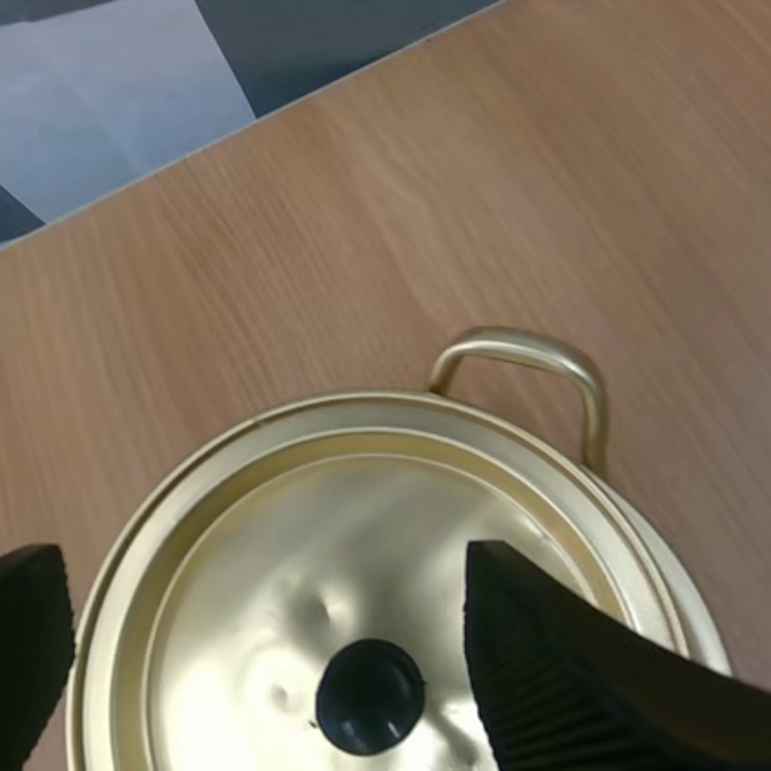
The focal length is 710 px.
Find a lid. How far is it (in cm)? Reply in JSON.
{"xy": [276, 595], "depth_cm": 21.6}
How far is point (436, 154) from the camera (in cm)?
33.7
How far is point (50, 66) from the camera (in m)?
0.333
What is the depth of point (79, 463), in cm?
32.5
